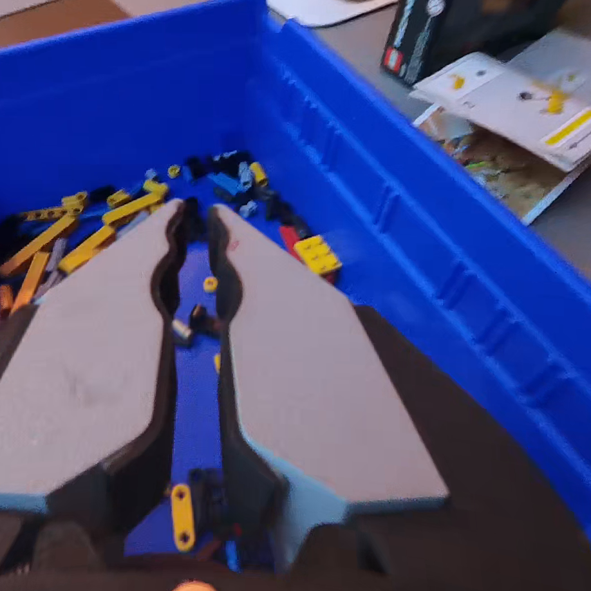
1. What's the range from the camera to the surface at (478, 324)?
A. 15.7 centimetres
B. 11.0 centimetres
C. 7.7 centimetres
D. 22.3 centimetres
D.
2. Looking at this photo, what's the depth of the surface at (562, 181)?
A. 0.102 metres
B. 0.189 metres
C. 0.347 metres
C.
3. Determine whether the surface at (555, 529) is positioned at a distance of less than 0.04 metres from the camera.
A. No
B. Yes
A.
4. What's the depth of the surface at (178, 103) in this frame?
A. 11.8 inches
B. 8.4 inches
A.
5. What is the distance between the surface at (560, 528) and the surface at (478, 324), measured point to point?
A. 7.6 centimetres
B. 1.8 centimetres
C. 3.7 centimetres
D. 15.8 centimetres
D.
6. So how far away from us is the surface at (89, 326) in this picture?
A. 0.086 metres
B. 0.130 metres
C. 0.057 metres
A.
